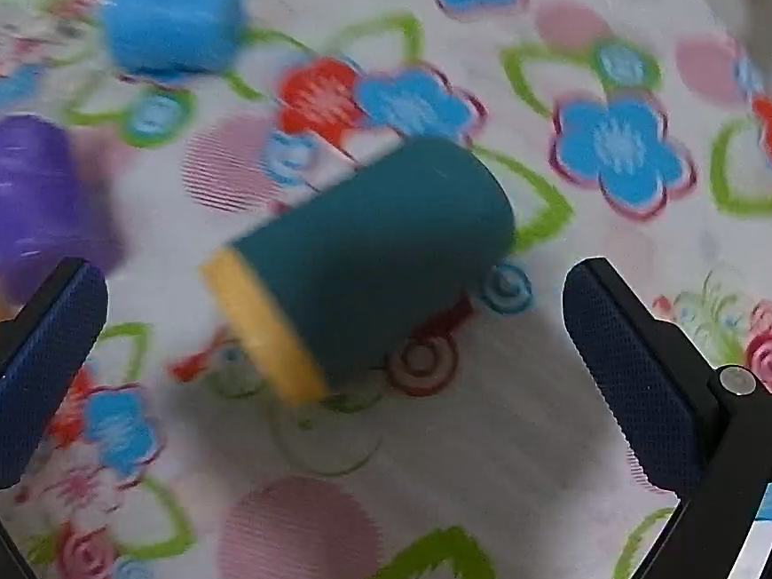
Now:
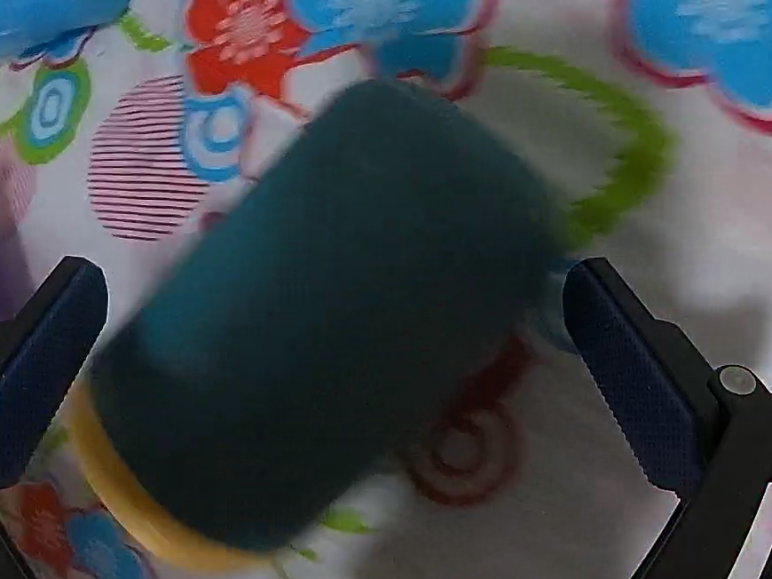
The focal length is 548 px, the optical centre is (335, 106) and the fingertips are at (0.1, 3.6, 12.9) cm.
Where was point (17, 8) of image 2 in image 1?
[166, 37]
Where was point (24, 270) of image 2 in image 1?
[108, 215]
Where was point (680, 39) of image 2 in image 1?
[589, 160]
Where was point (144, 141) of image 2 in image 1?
[233, 151]
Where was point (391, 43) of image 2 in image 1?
[417, 132]
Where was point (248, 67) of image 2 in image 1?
[319, 124]
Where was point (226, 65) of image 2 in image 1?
[303, 119]
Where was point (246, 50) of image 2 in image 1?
[318, 113]
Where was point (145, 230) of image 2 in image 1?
[227, 204]
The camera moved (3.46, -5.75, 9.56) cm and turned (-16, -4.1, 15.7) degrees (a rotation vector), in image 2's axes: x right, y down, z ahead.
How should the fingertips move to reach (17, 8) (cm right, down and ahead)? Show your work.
Same point in image 1: (166, 37)
Lens distortion: too large to triangulate
Estimated depth: about 19.6 cm
Right of the camera: about -13.1 cm
Down from the camera: about -4.0 cm
From the fingertips = (right, down, depth) - fingertips = (-13.1, -4.0, 19.6) - (0.1, 3.6, 12.9) = (-13.2, -7.6, 6.7) cm
Between the fingers? no
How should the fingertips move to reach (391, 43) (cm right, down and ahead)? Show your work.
Same point in image 1: (417, 132)
Lens distortion: small
With the camera's turn undone = (417, 132) rotated by (16, 4.1, -15.7) degrees = (443, -52)
Disparity in y = -52 - 43 = -95 px
Pixels from centre = -52 - 106 = -158 px
Depth = (focal length * move down - pixels from centre * move ahead) / disparity = (548 * (-5.75) - (-158) * 9.56) / (-95) = (-3151 - (-1510.48)) / (-95) = -1640.52 / (-95) = 17.3 cm
Right of the camera = (x - centre x) * depth / focal length = (391 - 335) * 17.3 / 548 = 1.8 cm
Down from the camera = (y - centre y) * depth / focal length = (43 - 106) * 17.3 / 548 = -2.0 cm
From the fingertips = (right, down, depth) - fingertips = (1.8, -2.0, 17.3) - (0.1, 3.6, 12.9) = (1.7, -5.6, 4.4) cm
Between the fingers? no
